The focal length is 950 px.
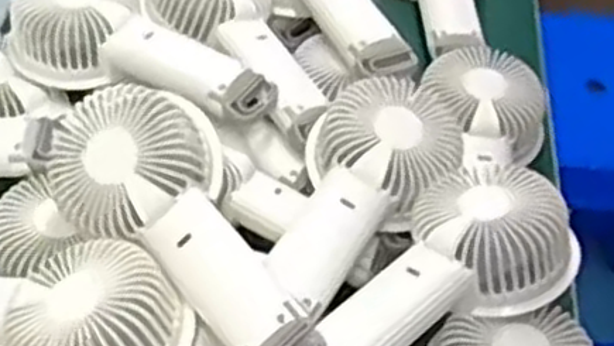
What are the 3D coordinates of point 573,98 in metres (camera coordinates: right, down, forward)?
(0.299, -0.084, 1.080)

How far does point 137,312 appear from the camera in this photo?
17.59 inches

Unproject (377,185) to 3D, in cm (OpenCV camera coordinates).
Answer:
(3.8, 0.7, 51.4)

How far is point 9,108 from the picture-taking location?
58.0 centimetres

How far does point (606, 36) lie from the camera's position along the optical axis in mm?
1109

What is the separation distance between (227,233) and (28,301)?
100 millimetres

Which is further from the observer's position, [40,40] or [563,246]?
[40,40]

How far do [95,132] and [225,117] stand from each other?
3.75 inches

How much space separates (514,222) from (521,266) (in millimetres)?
23

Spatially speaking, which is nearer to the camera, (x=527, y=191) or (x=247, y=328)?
(x=247, y=328)

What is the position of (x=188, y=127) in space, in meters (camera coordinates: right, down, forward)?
(-0.062, -0.024, 0.495)

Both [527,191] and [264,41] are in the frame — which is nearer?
[527,191]

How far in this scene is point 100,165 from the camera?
18.67 inches

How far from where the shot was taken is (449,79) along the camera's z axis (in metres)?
0.62

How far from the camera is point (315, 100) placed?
0.59m

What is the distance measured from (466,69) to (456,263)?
18.1 cm

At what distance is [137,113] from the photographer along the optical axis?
0.48m

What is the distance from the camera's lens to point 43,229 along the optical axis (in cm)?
50.8

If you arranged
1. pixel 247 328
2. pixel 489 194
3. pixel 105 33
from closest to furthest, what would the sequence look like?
pixel 247 328 → pixel 489 194 → pixel 105 33

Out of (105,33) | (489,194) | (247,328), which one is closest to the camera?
(247,328)

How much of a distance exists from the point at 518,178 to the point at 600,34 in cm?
65.7

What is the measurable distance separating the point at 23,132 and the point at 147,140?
0.358 ft

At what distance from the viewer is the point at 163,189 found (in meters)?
0.47
